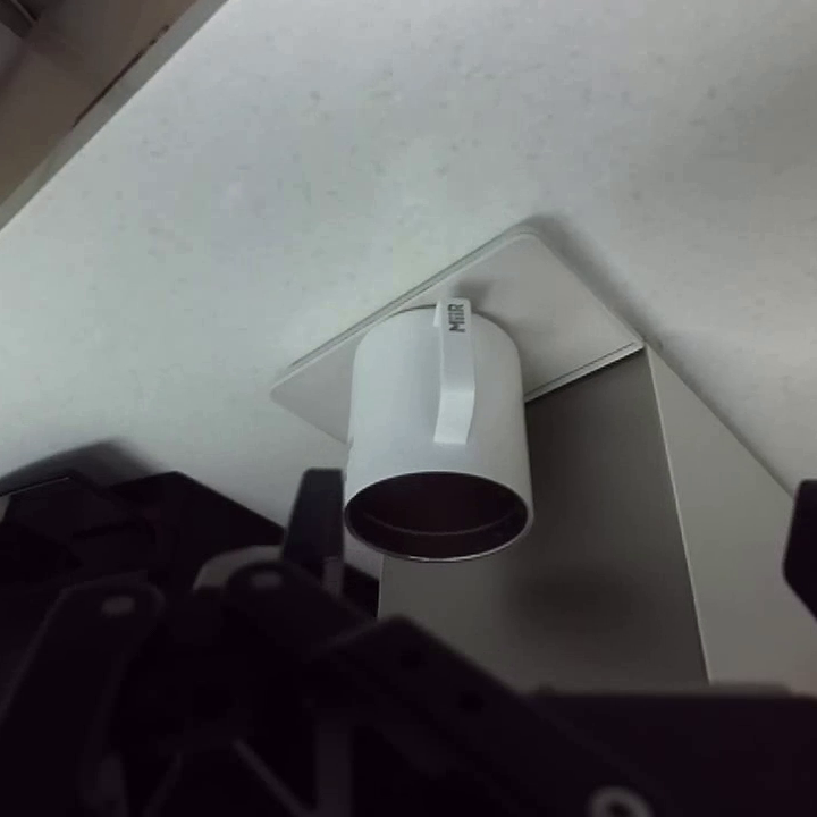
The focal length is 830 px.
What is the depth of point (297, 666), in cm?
9.8
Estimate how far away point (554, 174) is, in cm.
36.4
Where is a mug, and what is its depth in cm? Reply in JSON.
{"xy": [404, 392], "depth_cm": 36.4}
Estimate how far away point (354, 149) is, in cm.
35.8
